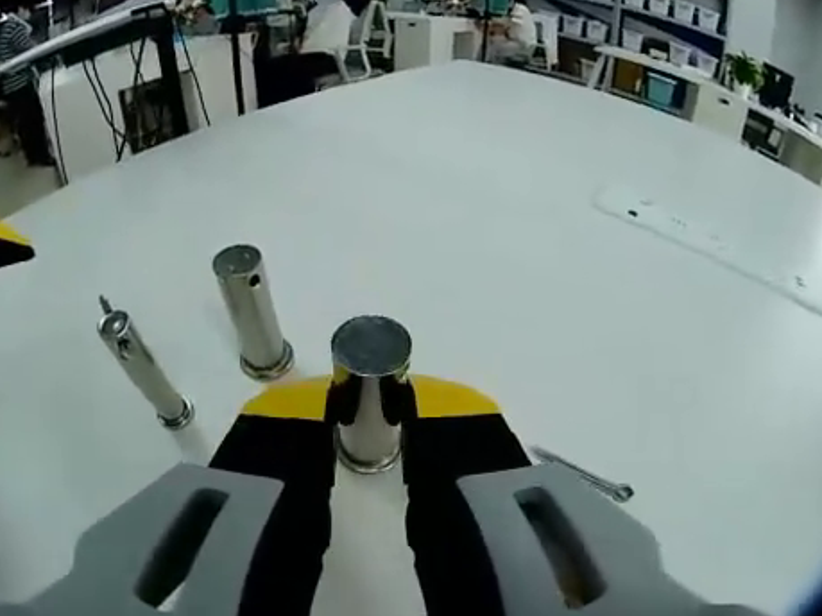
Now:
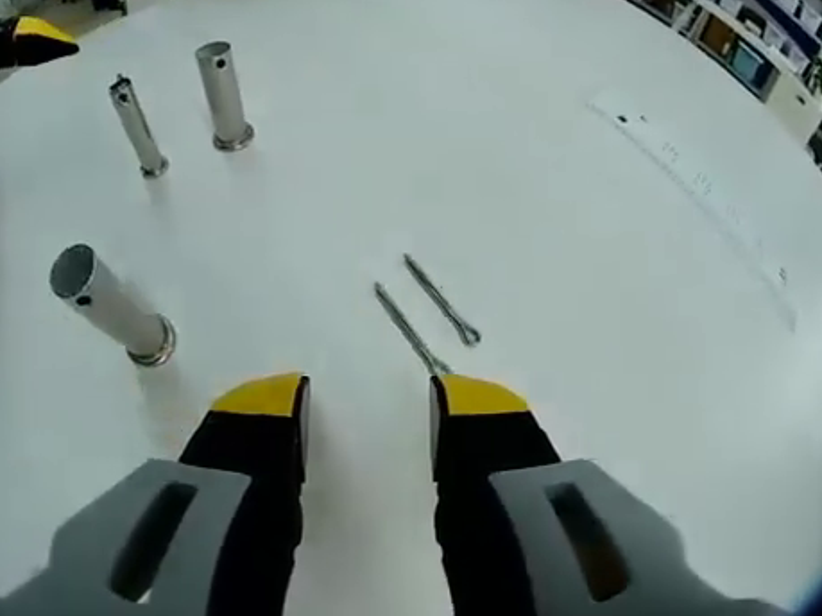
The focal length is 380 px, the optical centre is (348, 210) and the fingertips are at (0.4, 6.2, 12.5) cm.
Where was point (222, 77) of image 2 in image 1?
[257, 296]
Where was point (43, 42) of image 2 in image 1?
out of view
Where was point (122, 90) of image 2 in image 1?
[120, 332]
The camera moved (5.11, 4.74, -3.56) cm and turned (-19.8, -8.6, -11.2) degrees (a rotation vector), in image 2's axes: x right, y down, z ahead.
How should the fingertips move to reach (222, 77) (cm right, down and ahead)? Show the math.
Match in image 1: (257, 296)
Lens distortion: too large to triangulate
Estimated depth ≈ 18.2 cm
Right of the camera ≈ -6.6 cm
Down from the camera ≈ -6.9 cm
Offset = (right, down, depth) - fingertips = (-6.6, -6.9, 18.2) - (0.4, 6.2, 12.5) = (-7.0, -13.1, 5.7) cm
Between the fingers? no
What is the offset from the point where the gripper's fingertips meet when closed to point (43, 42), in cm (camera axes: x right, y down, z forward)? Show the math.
Match in image 1: out of view, so can't triangulate
Estimated depth ≈ 15.0 cm
Right of the camera ≈ -17.8 cm
Down from the camera ≈ -9.8 cm
Offset = (right, down, depth) - fingertips = (-17.8, -9.8, 15.0) - (0.4, 6.2, 12.5) = (-18.2, -16.0, 2.5) cm
Between the fingers? no
